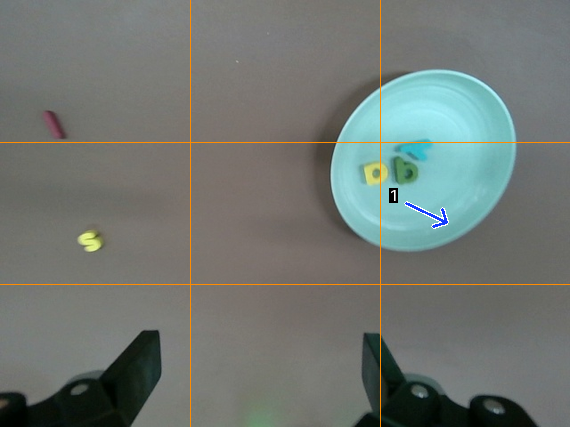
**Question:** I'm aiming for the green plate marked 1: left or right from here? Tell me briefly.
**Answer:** Right, judging by the image.

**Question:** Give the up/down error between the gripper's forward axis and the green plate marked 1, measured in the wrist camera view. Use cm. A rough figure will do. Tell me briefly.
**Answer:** Go 2 centimetres up.

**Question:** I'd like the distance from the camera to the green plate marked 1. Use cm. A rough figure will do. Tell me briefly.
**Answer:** It's roughly 41 centimetres from the lens.

